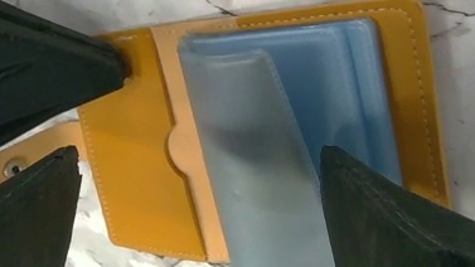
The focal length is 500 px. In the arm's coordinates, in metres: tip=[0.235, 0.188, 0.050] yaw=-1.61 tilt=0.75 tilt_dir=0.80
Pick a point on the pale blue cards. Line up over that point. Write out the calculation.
Pale blue cards: at (250, 154)
Spot straight below the gripper: (227, 138)
Error right in the picture ≈ 0.008 m
Error up in the picture ≈ -0.004 m
Picture right, in the arm's axes = (cos(yaw), sin(yaw)) = (cos(-1.61), sin(-1.61)) = (-0.039, -0.999)
Picture up, in the arm's axes = (-sin(yaw), cos(yaw)) = (0.999, -0.039)
Move = error right * picture right + error up * picture up = 0.008 * (-0.039, -0.999) + (-0.004) * (0.999, -0.039) = (-0.004, -0.008) m
Target = tip + move = (0.235, 0.188) + (-0.004, -0.008) = (0.231, 0.180) m
Distance to move = sqrt((-0.004)^2 + (-0.008)^2) = 0.009 m
Lined up to begin with (within 0.02 m)? 0.009 < 0.02, so yes
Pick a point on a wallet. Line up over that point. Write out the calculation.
Wallet: at (131, 166)
Spot straight below the gripper: (227, 138)
Error right in the picture ≈ -0.062 m
Error up in the picture ≈ -0.037 m
Picture right, in the arm's axes = (cos(yaw), sin(yaw)) = (cos(-1.61), sin(-1.61)) = (-0.039, -0.999)
Picture up, in the arm's axes = (-sin(yaw), cos(yaw)) = (0.999, -0.039)
Move = error right * picture right + error up * picture up = -0.062 * (-0.039, -0.999) + (-0.037) * (0.999, -0.039) = (-0.035, 0.063) m
Target = tip + move = (0.235, 0.188) + (-0.035, 0.063) = (0.200, 0.251) m
Distance to move = sqrt((-0.035)^2 + 0.063^2) = 0.072 m
Lined up to begin with (within 0.02 m)? 0.072 >= 0.02, so no
